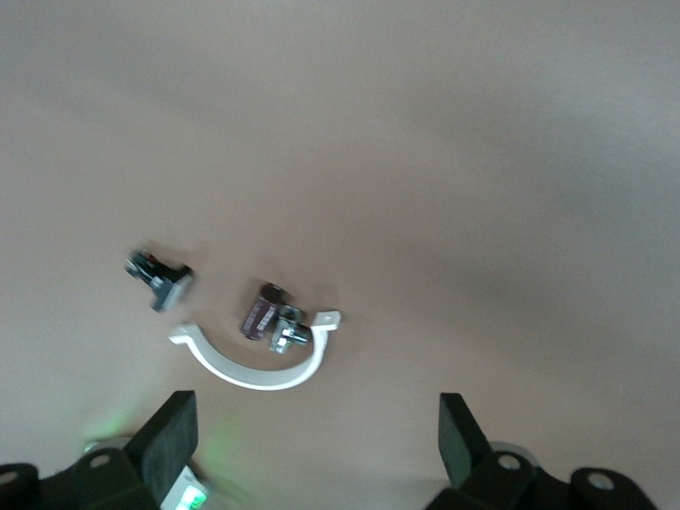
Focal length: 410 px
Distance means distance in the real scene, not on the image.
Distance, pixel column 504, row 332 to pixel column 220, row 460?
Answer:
45.7 cm
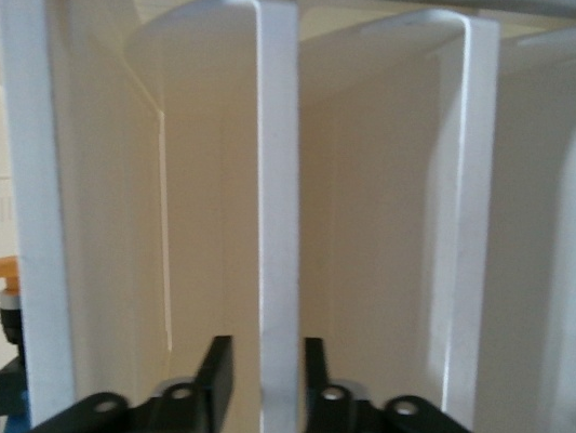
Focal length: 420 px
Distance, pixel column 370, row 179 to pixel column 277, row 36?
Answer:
11.4 cm
